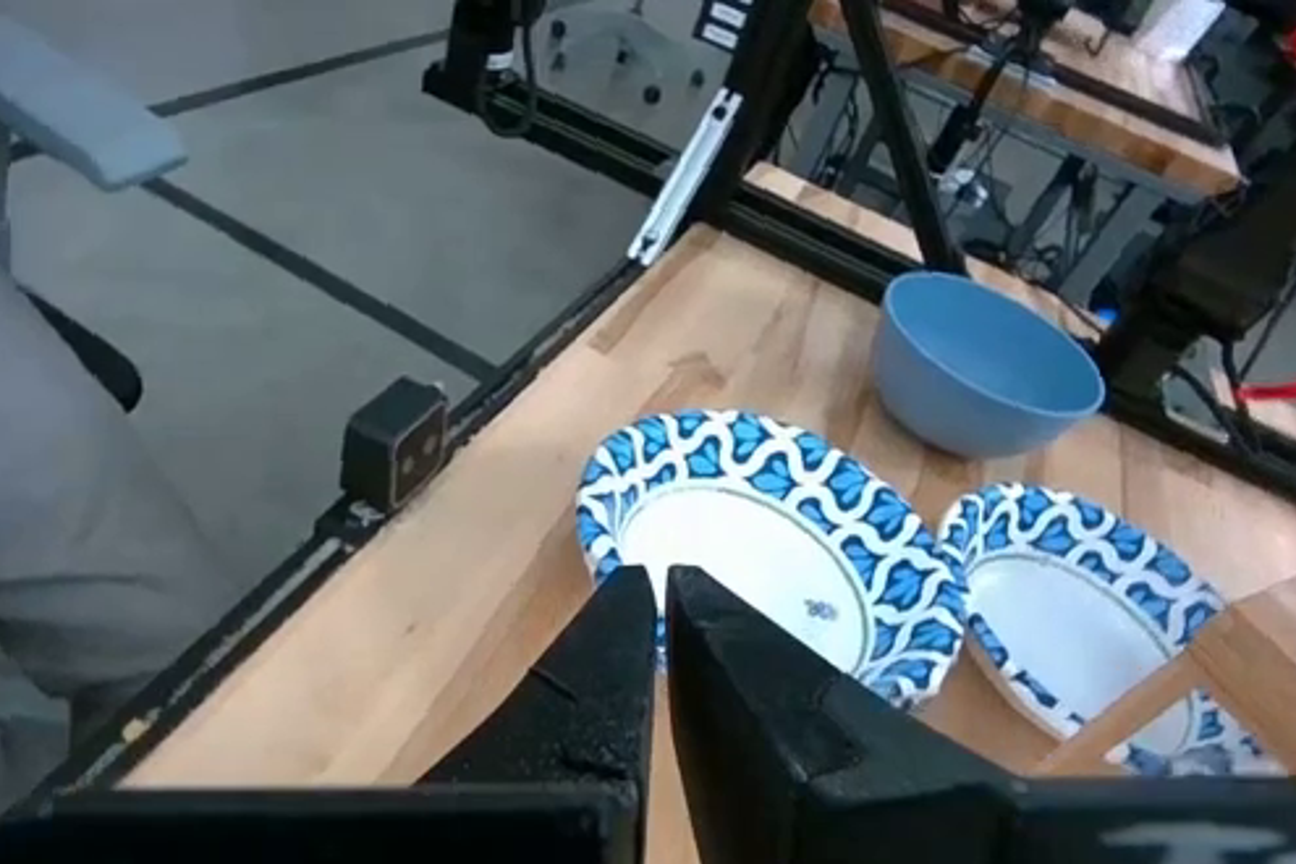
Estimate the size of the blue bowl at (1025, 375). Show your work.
Physical span ≈ 12.8 cm
Edge pixels: (881, 323), (1072, 426)
Span in the image = √((1072 − 881)² + (426 − 323)²) = 217 px
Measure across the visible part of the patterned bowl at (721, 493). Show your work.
Physical span ≈ 18.1 cm
Edge pixels: (591, 458), (963, 615)
Span in the image = √((963 − 591)² + (615 − 458)²) = 404 px
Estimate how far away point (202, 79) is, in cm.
263.1
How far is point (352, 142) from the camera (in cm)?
256.3
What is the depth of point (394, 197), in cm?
239.4
